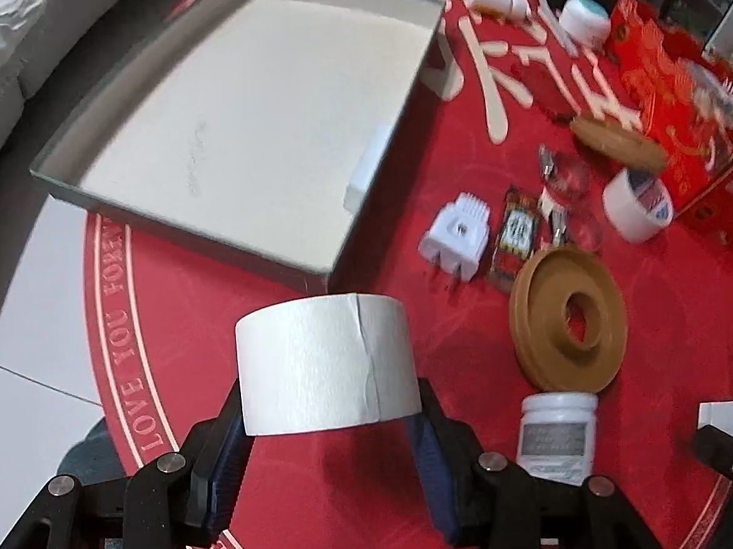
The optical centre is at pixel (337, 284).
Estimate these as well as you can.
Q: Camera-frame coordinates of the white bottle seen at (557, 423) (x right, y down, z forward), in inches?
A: [3.9, 2.2, 5.5]
